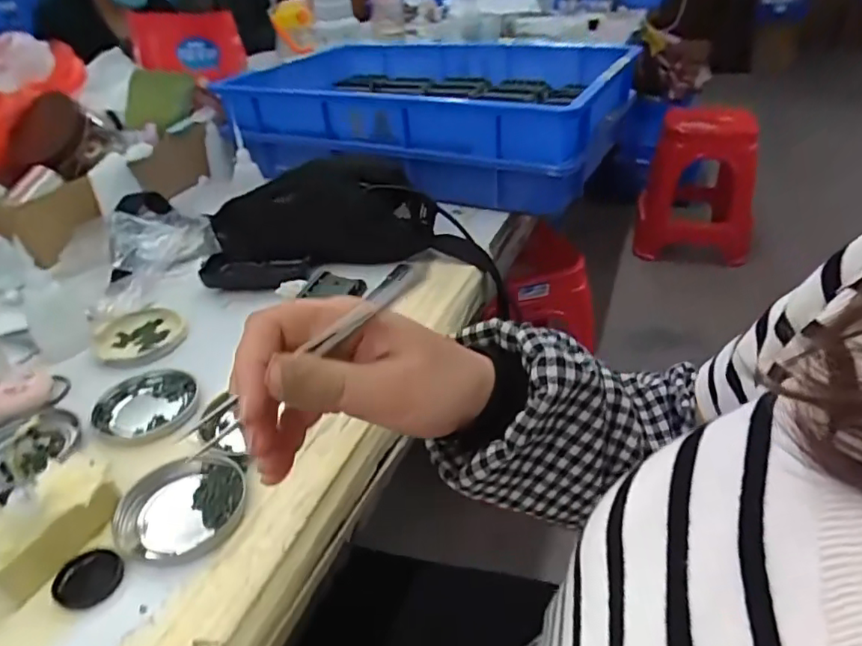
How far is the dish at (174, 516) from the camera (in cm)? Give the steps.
Opposite edges: (115, 510), (244, 510)
Physical size ~ 8.3 cm
Size in the image = 244 - 115 = 129 px
Focal length ~ 570 px
Distance = focal length * physical size / size in the image = 570 * 8.3 / 129 = 36.7 cm
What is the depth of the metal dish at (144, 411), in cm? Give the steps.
Opposite edges: (90, 424), (198, 385)
Physical size ~ 9.1 cm
Size in the image = sqrt((198 - 90)**2 + (424 - 385)**2) = 115 px
Distance = focal length * physical size / size in the image = 570 * 9.1 / 115 = 45.1 cm
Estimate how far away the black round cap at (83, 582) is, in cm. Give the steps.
Opposite edges: (54, 600), (121, 557)
Physical size ~ 4.6 cm
Size in the image = sqrt((121 - 54)**2 + (600 - 557)**2) = 80 px
Distance = focal length * physical size / size in the image = 570 * 4.6 / 80 = 32.8 cm
